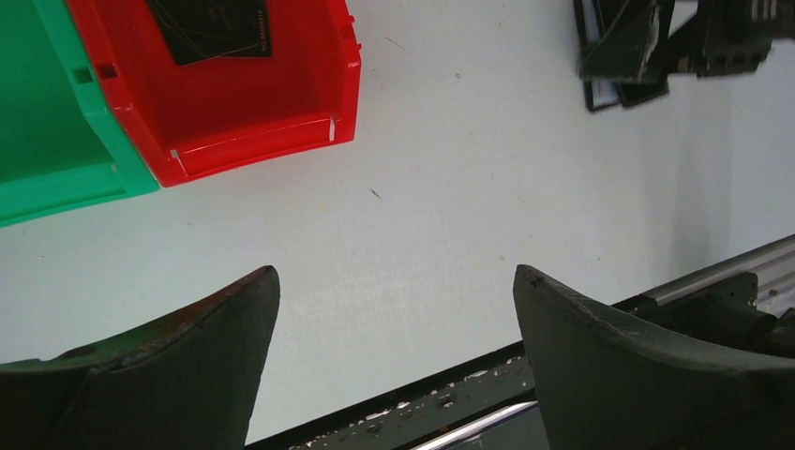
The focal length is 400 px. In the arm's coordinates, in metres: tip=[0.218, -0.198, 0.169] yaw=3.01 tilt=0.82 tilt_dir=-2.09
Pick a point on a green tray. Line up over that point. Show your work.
Green tray: at (73, 166)
Spot straight below the gripper: (316, 223)
Error right in the picture ≈ -0.133 m
Error up in the picture ≈ 0.042 m
Picture right, in the arm's axes = (cos(yaw), sin(yaw)) = (cos(3.01), sin(3.01)) = (-0.991, 0.131)
Picture up, in the arm's axes = (-sin(yaw), cos(yaw)) = (-0.131, -0.991)
Move = error right * picture right + error up * picture up = -0.133 * (-0.991, 0.131) + 0.042 * (-0.131, -0.991) = (0.126, -0.059) m
New position = tip + move = (0.218, -0.198) + (0.126, -0.059) = (0.344, -0.257) m
Distance to move = sqrt(0.126^2 + (-0.059)^2) = 0.139 m
Lined up before moving (within 0.02 m)? 0.139 >= 0.02, so no
